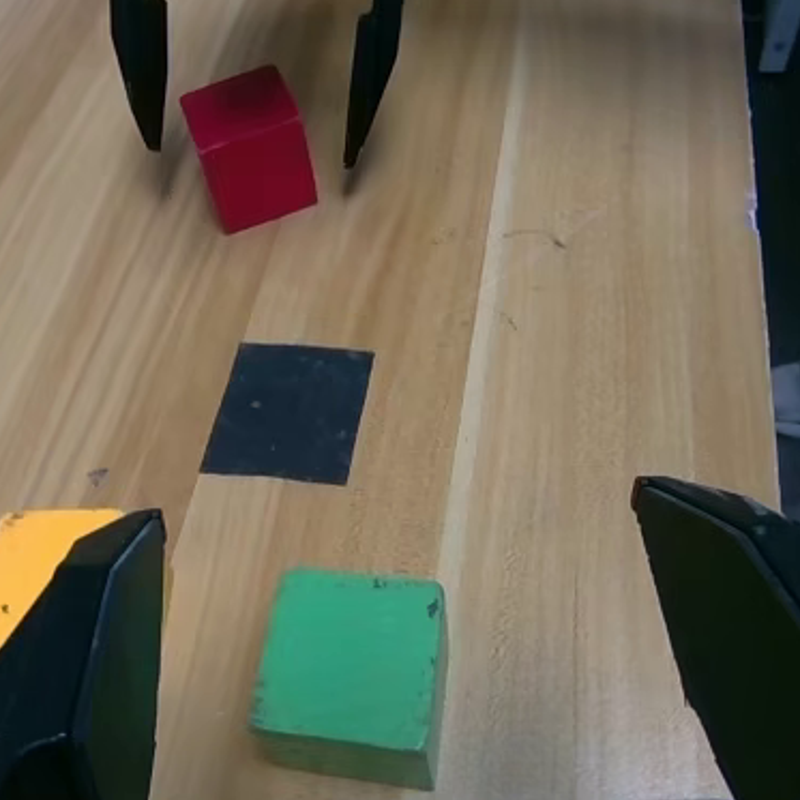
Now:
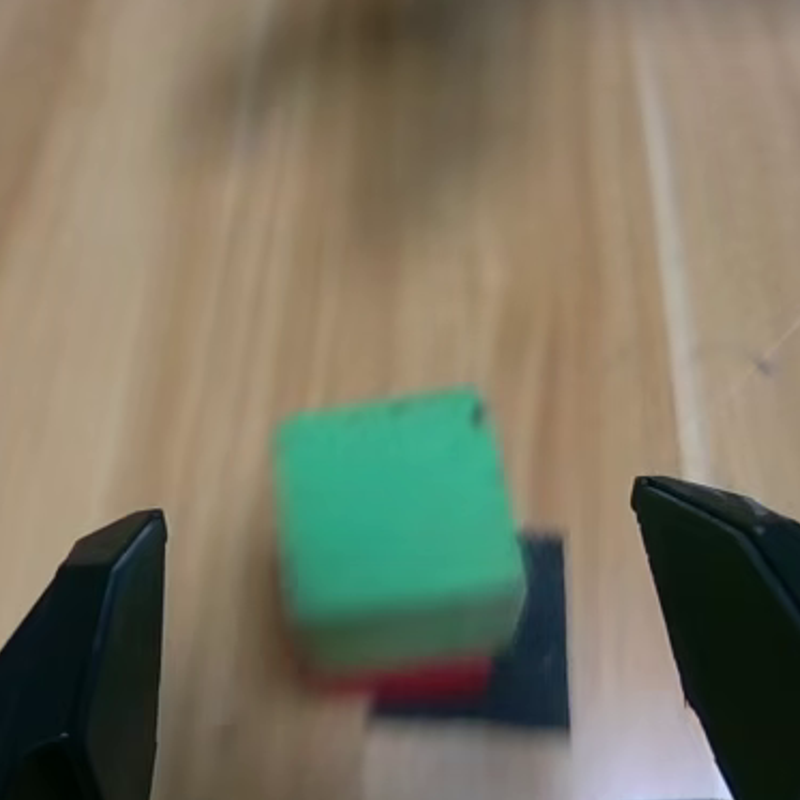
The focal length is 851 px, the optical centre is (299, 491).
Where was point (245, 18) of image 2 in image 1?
[220, 0]
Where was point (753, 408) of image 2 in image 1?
[543, 270]
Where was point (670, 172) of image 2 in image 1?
[521, 108]
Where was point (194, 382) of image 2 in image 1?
[124, 248]
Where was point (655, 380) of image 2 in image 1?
[471, 250]
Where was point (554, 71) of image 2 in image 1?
[449, 37]
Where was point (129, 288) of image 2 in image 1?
[90, 185]
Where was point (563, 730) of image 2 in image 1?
[341, 478]
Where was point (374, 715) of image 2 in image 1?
[205, 465]
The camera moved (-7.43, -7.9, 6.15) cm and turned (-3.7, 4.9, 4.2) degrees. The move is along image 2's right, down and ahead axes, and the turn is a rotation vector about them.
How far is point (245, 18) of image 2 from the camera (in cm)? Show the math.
In image 1: (220, 0)
Lens distortion: small
With the camera's turn undone = (220, 0) rotated by (3.7, -4.9, -4.2) degrees = (101, -73)
Disparity in x = 101 − 245 = -144 px
Pixels from centre = 101 − 299 = -198 px
Depth = (focal length × move right − pixels from centre × move ahead) ÷ disparity = (851 × (-7.43) − (-198) × 6.15) ÷ (-144) = (-6322.93 − (-1217.7)) ÷ (-144) = -5105.23 ÷ (-144) = 35.5 cm
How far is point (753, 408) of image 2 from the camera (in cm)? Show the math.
In image 1: (543, 270)
Lens distortion: small
With the camera's turn undone = (543, 270) rotated by (3.7, -4.9, -4.2) degrees = (451, 201)
Disparity in x = 451 − 753 = -302 px
Pixels from centre = 451 − 299 = 152 px
Depth = (focal length × move right − pixels from centre × move ahead) ÷ disparity = (851 × (-7.43) − 152 × 6.15) ÷ (-302) = (-6322.93 − 934.8) ÷ (-302) = -7257.73 ÷ (-302) = 24.0 cm
